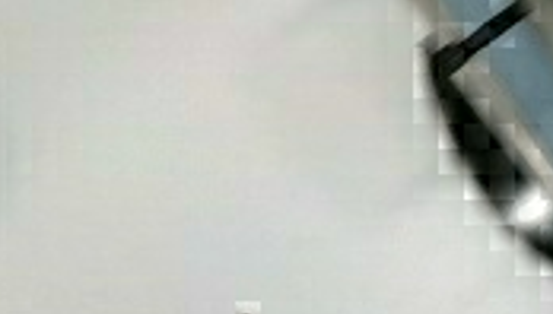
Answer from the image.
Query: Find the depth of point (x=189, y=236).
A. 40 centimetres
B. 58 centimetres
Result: B.
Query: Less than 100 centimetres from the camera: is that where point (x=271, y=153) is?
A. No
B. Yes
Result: B.
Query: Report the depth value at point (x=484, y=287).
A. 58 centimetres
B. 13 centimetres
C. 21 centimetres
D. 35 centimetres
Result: A.
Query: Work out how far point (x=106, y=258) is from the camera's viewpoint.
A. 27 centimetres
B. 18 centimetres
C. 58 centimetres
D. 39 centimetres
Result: C.
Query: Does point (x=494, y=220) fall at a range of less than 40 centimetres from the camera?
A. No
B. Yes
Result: A.
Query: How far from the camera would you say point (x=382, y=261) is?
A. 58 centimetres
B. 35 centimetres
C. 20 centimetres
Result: A.
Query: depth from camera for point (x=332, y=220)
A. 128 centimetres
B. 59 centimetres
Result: B.
